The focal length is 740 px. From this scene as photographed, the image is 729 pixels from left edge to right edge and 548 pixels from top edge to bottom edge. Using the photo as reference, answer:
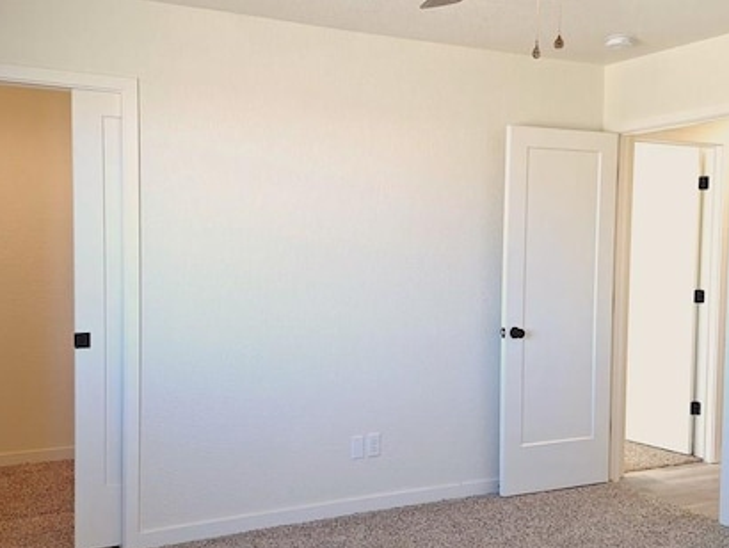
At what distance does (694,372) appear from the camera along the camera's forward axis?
16.7 feet

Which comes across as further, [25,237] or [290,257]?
[25,237]

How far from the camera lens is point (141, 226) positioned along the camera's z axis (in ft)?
10.4

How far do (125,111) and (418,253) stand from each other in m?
1.63

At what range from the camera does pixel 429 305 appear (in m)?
3.94

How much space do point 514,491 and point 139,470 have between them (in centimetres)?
204

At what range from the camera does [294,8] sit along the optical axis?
10.8 feet

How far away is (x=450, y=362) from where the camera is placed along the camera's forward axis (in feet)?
13.2

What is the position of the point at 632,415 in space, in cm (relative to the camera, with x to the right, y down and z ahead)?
(190, 102, 543)

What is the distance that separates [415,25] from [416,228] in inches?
39.0

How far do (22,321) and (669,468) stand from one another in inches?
164

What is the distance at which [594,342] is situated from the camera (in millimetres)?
4354

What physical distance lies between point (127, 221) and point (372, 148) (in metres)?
1.29

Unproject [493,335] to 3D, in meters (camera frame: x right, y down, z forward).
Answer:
(0.70, 0.34, 4.14)

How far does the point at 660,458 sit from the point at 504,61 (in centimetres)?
278

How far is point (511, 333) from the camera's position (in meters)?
4.05

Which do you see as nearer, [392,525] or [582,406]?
[392,525]

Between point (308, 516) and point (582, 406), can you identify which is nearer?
point (308, 516)

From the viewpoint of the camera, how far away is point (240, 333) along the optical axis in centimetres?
340

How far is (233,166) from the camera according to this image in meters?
3.37

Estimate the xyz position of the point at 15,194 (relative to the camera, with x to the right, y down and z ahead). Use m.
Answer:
(-2.16, -0.49, 4.43)
